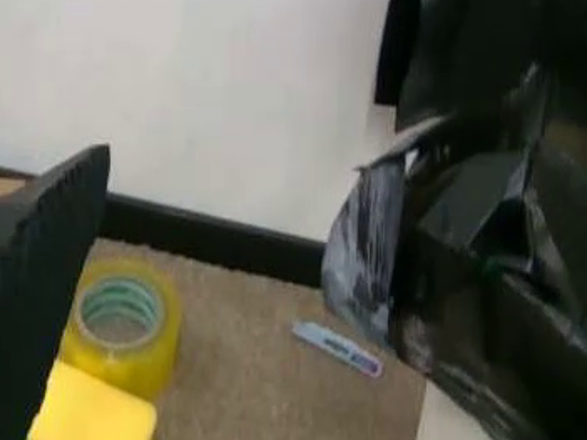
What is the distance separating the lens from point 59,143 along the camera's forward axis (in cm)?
61.9

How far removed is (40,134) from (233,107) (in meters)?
0.227

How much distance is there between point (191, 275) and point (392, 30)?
320mm

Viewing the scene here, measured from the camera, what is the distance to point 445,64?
1.765ft

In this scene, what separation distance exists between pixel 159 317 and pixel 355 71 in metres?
0.289

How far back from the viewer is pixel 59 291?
10.0cm

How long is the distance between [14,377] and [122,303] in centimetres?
51.7

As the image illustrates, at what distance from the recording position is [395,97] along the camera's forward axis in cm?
58.1

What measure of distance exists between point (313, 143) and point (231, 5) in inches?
5.99

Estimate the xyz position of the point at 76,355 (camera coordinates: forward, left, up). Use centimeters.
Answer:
(50.4, 20.2, -9.4)

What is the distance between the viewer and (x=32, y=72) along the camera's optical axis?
0.584 meters

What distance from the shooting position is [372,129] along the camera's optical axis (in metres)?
0.624

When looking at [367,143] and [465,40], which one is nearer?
[465,40]

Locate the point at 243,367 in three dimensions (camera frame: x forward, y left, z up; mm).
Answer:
(598, 54, -119)

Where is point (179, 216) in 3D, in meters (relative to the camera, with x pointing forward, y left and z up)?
(0.660, 0.139, 0.004)

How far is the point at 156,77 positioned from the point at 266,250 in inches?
8.26

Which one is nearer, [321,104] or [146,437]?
[146,437]

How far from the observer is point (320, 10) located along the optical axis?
0.567 m

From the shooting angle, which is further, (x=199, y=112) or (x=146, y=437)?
(x=199, y=112)

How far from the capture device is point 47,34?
0.567 m

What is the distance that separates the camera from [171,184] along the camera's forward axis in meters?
0.647
